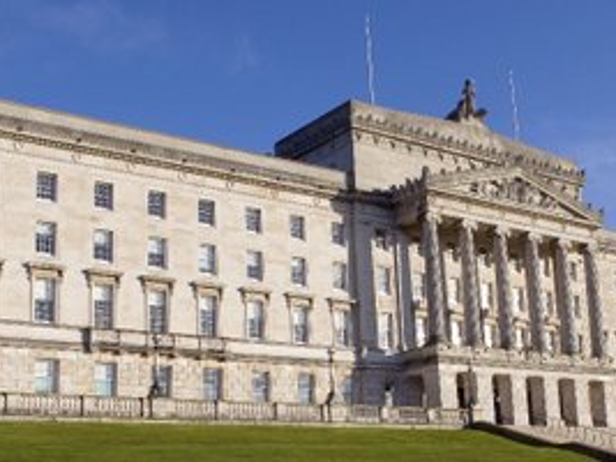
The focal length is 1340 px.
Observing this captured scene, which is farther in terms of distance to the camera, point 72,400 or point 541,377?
point 541,377

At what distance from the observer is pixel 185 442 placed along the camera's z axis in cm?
4951

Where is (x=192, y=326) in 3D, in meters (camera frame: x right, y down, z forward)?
(-6.00, 4.98, 69.67)

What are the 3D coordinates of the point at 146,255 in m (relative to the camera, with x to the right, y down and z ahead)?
(-8.34, 1.25, 69.13)

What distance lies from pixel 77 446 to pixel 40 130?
1011 inches

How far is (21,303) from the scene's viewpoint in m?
64.4

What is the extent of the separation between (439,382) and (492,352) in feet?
16.1

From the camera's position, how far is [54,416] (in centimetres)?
5414

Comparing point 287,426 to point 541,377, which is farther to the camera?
point 541,377

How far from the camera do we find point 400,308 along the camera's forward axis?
7877cm

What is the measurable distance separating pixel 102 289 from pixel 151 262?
332 centimetres

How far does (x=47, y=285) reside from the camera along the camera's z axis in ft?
215

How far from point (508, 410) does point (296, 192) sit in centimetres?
1733

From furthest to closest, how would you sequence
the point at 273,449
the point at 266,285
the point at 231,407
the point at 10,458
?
the point at 266,285 → the point at 231,407 → the point at 273,449 → the point at 10,458

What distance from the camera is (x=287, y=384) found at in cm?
7226

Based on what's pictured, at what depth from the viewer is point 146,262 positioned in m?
69.0

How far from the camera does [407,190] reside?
260 ft

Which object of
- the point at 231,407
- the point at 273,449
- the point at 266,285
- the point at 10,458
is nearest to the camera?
the point at 10,458

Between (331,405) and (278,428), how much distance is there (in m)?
5.55

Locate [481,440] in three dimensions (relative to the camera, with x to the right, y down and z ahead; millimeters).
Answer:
(8059, 9724, 62252)

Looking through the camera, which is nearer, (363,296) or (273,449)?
(273,449)

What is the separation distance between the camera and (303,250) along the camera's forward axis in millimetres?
75942

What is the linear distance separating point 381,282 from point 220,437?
2802 centimetres
